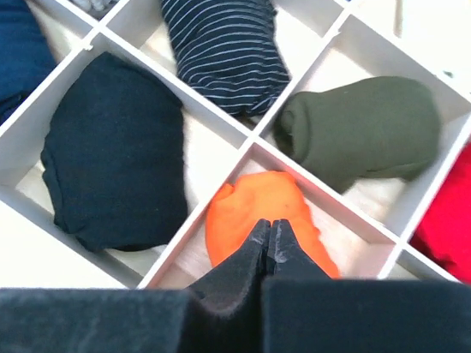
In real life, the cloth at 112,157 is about 4.3 in long.
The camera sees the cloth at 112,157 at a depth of 7.8 in.
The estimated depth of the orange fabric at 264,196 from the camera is 8.2 in.
